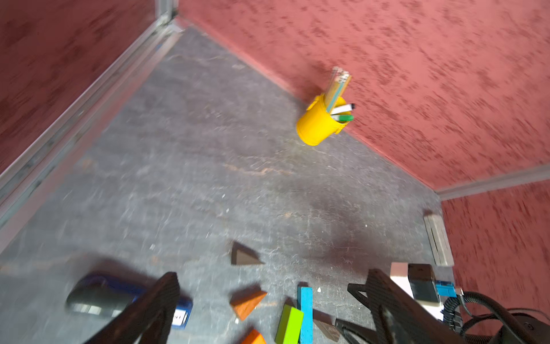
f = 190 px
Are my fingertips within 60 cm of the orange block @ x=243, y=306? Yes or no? Yes
